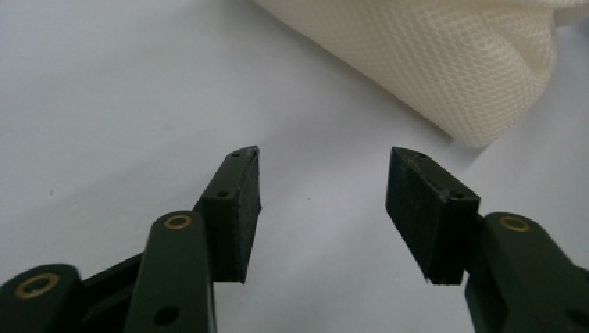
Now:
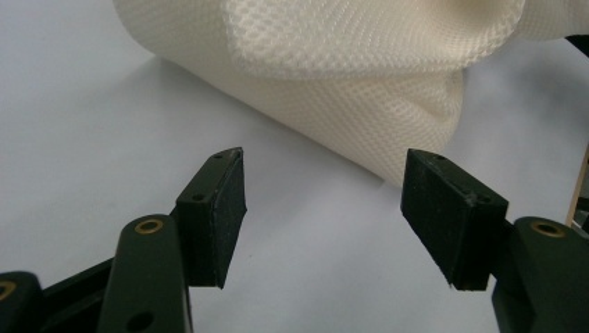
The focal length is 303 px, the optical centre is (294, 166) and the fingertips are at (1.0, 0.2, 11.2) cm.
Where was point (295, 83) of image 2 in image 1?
[379, 8]
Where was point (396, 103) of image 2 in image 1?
[492, 40]
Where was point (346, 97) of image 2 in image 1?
[436, 28]
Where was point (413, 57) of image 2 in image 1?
out of view
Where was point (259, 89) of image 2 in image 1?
[335, 19]
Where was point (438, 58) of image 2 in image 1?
out of view
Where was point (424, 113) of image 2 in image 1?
[520, 57]
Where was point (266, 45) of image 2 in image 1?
out of view
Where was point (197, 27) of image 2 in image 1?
out of view
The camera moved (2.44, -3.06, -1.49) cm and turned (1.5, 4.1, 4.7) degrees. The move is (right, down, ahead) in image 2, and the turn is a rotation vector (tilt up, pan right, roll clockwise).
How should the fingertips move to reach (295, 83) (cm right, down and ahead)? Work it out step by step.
Match in image 1: (379, 8)
Lens distortion: small
Without the rotation = (379, 8) rotated by (-1.5, -4.1, -4.7) degrees = (343, 15)
Parallax in y = 15 - 83 = -68 px
Pixels from centre = 15 - 166 = -151 px
Depth = (focal length · move down - pixels from centre · move ahead) / parallax = (303 · (-3.06) - (-151) · (-1.49)) / (-68) = (-927.18 - 224.99) / (-68) = -1152.17 / (-68) = 16.9 cm
Right of the camera = (x - centre x) · depth / focal length = (295 - 294) · 16.9 / 303 = 0.1 cm
Down from the camera = (y - centre y) · depth / focal length = (83 - 166) · 16.9 / 303 = -4.6 cm
From the fingertips = (right, down, depth) - fingertips = (0.1, -4.6, 16.9) - (1.0, 0.2, 11.2) = (-0.9, -4.8, 5.7) cm
Is that point where the fingertips would close? no
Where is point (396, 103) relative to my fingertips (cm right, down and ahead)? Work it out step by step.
Match in image 1: (492, 40)
Lens distortion: small
Without the rotation = (492, 40) rotated by (-1.5, -4.1, -4.7) degrees = (451, 40)
Parallax in y = 40 - 103 = -63 px
Pixels from centre = 40 - 166 = -126 px
Depth = (focal length · move down - pixels from centre · move ahead) / parallax = (303 · (-3.06) - (-126) · (-1.49)) / (-63) = (-927.18 - 187.74) / (-63) = -1114.92 / (-63) = 17.7 cm
Right of the camera = (x - centre x) · depth / focal length = (396 - 294) · 17.7 / 303 = 6.0 cm
Down from the camera = (y - centre y) · depth / focal length = (103 - 166) · 17.7 / 303 = -3.7 cm
From the fingertips = (right, down, depth) - fingertips = (6.0, -3.7, 17.7) - (1.0, 0.2, 11.2) = (5.0, -3.9, 6.5) cm
Is that point where the fingertips would close? no
